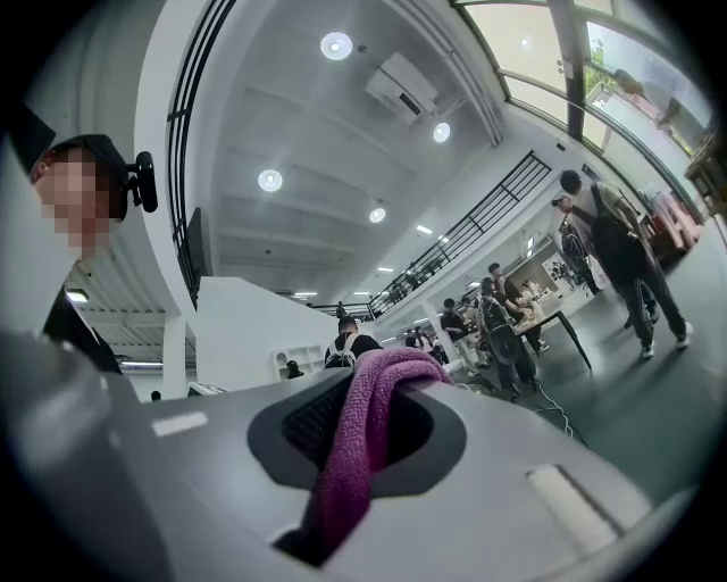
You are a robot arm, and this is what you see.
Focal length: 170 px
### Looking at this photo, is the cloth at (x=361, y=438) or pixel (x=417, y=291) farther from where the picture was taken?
pixel (x=417, y=291)

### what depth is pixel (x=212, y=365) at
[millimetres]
2168 millimetres

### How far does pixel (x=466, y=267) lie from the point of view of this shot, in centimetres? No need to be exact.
423 centimetres

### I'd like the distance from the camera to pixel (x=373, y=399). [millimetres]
77 millimetres

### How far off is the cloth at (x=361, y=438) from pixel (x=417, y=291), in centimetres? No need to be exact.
550 centimetres

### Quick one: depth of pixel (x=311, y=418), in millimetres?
62 millimetres

